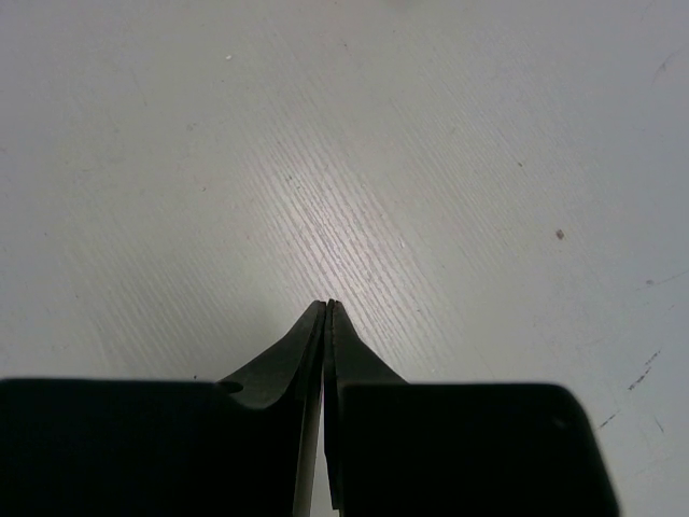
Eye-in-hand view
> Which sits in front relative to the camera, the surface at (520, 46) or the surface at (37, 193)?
surface at (37, 193)
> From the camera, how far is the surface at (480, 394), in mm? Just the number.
34
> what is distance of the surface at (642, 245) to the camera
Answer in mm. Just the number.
295
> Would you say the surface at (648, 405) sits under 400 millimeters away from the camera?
Yes
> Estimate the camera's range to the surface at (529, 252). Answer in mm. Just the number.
283
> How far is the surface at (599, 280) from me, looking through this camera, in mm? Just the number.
287
